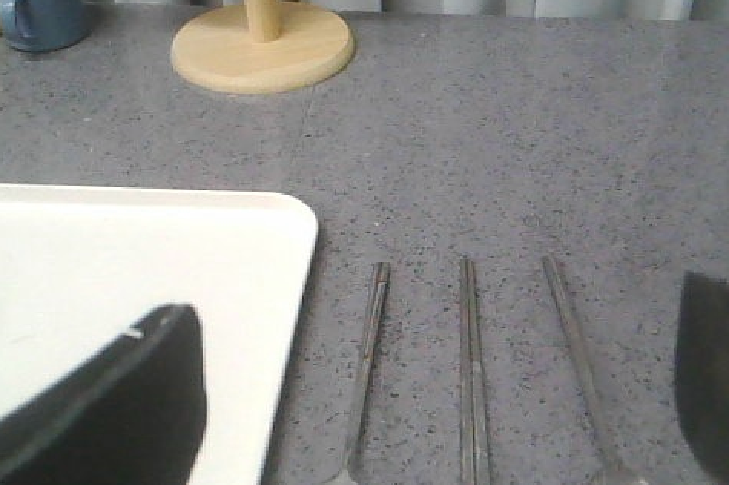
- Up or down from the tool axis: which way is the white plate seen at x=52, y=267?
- down
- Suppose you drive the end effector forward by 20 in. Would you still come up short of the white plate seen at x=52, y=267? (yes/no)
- no
